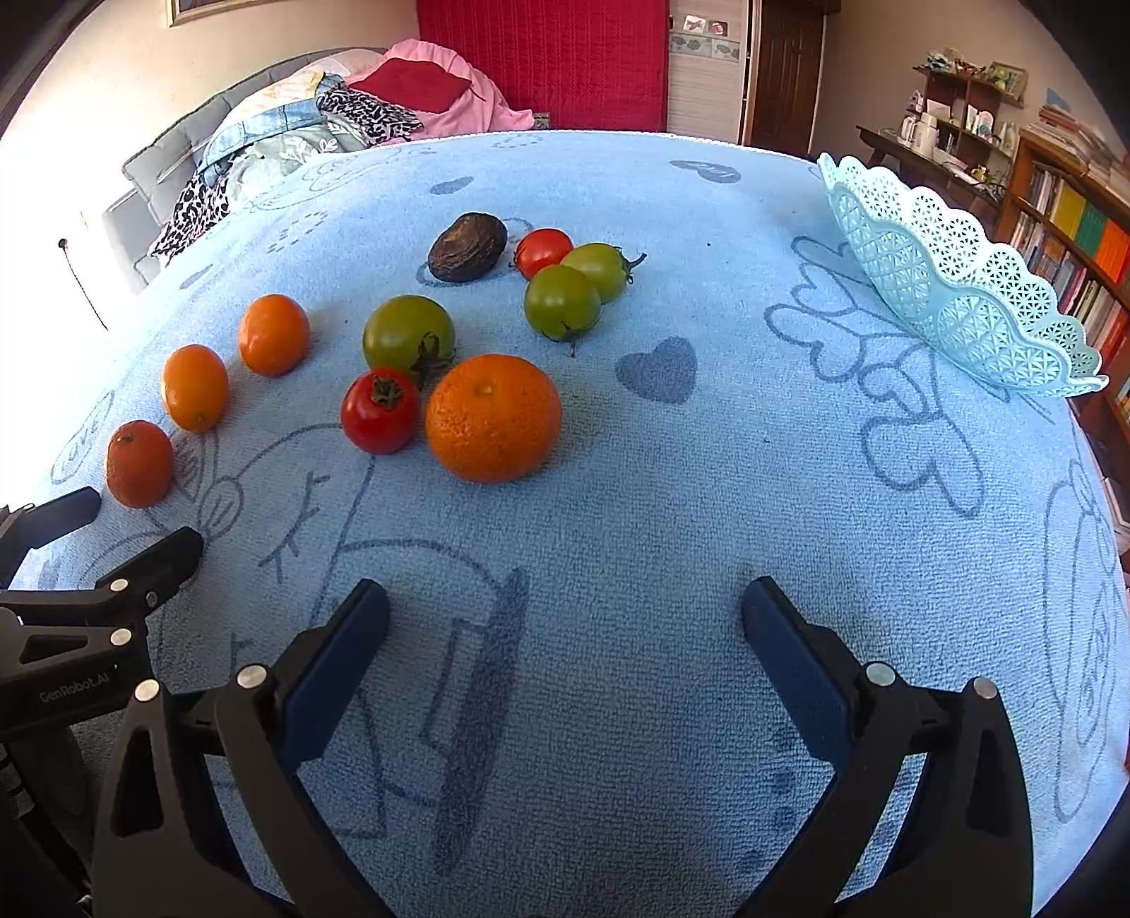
Q: In a top-to-bottom list of what's in the photo, would the pebbly tangerine located at (494, 417) be placed after the small red tomato located at (542, 251)?
A: yes
Q: Which side of the glossy red tomato located at (379, 409) would you tap to send it toward the middle of the picture, left or right?
A: left
